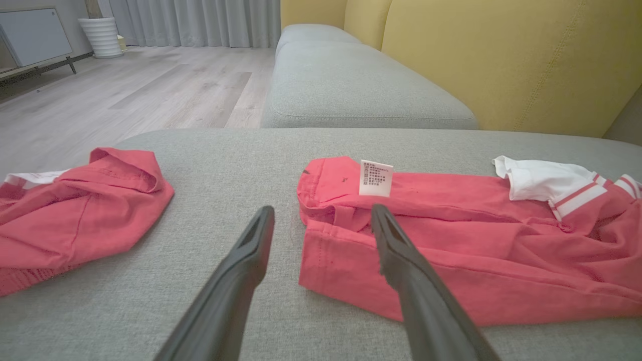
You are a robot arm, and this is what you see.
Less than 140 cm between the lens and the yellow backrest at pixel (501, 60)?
yes
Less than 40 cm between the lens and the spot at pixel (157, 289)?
yes
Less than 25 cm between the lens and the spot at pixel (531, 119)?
no
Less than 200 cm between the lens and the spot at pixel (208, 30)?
no
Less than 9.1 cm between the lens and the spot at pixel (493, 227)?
no
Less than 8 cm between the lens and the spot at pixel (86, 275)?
no
